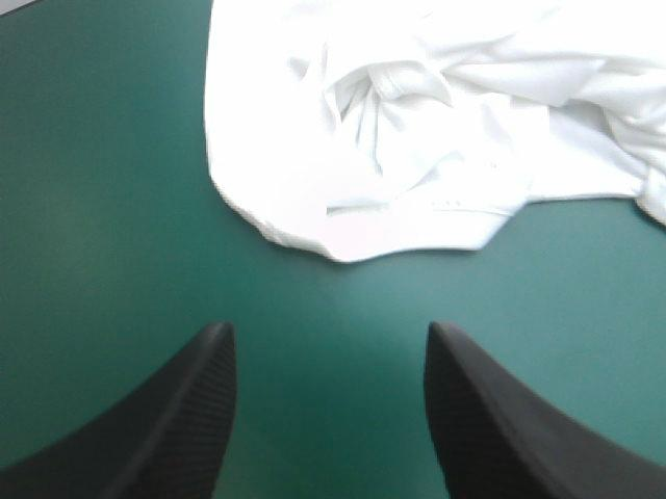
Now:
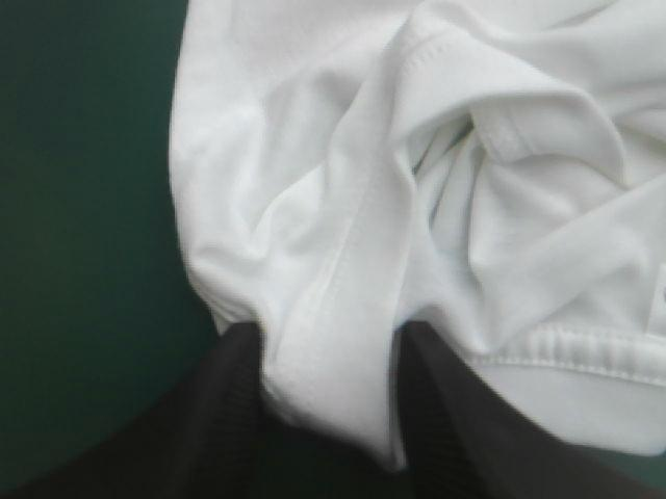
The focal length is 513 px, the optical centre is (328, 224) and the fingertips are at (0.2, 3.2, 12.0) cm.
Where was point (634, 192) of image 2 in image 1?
[458, 111]
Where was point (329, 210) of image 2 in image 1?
[295, 135]
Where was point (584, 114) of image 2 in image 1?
[423, 70]
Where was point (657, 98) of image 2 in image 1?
[462, 58]
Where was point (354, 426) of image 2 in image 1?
[312, 245]
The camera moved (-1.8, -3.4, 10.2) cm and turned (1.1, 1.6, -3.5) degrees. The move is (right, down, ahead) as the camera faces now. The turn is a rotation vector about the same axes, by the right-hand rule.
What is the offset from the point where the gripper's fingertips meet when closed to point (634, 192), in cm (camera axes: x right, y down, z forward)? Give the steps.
In image 1: (458, 111)
Lens distortion: small
Corrected for the turn = (458, 111) rotated by (-1.1, -1.6, 3.5) degrees = (449, 130)
Disparity in x = 449 − 634 = -185 px
Pixels from centre = 449 − 328 = 121 px
Depth = (focal length × move right − pixels from centre × move ahead) / disparity = (513 × (-1.8) − 121 × 10.2) / (-185) = (-923.4 − 1234.2) / (-185) = -2157.6 / (-185) = 11.7 cm
Right of the camera = (x − centre x) × depth / focal length = (634 − 328) × 11.7 / 513 = 7.0 cm
Down from the camera = (y − centre y) × depth / focal length = (192 − 224) × 11.7 / 513 = -0.7 cm
Offset = (right, down, depth) − fingertips = (7.0, -0.7, 11.7) − (0.2, 3.2, 12.0) = (6.8, -3.9, -0.3) cm
Between the fingers? no
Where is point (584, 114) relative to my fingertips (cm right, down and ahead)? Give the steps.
In image 1: (423, 70)
Lens distortion: small
Corrected for the turn = (423, 70) rotated by (-1.1, -1.6, 3.5) degrees = (417, 87)
Disparity in x = 417 − 584 = -167 px
Pixels from centre = 417 − 328 = 89 px
Depth = (focal length × move right − pixels from centre × move ahead) / disparity = (513 × (-1.8) − 89 × 10.2) / (-167) = (-923.4 − 907.8) / (-167) = -1831.2 / (-167) = 11.0 cm
Right of the camera = (x − centre x) × depth / focal length = (584 − 328) × 11.0 / 513 = 5.5 cm
Down from the camera = (y − centre y) × depth / focal length = (114 − 224) × 11.0 / 513 = -2.4 cm
Offset = (right, down, depth) − fingertips = (5.5, -2.4, 11.0) − (0.2, 3.2, 12.0) = (5.3, -5.6, -1.0) cm
Between the fingers? no
